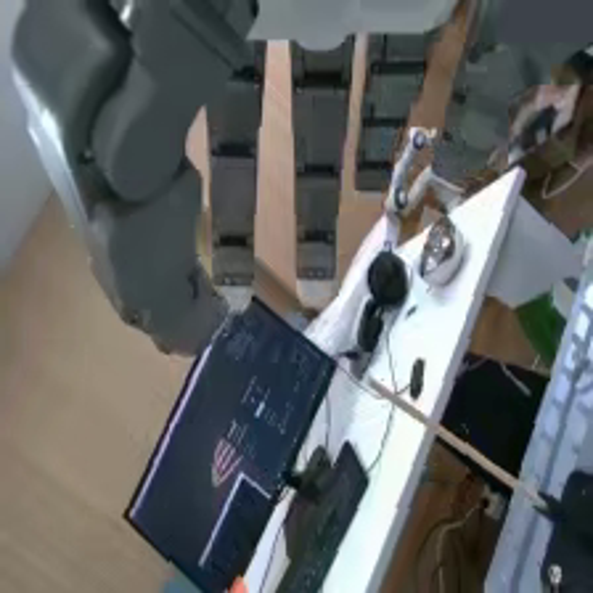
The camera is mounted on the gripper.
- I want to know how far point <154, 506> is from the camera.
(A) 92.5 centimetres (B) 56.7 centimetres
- A
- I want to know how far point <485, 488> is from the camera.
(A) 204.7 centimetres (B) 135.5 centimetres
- B
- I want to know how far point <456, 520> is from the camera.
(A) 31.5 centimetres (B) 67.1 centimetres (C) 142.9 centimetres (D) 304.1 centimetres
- C
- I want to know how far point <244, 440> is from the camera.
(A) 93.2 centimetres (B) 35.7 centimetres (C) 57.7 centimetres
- A
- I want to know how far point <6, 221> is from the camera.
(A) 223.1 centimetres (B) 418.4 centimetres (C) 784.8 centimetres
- A
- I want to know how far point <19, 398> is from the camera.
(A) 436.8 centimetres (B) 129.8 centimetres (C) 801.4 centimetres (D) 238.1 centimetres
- D
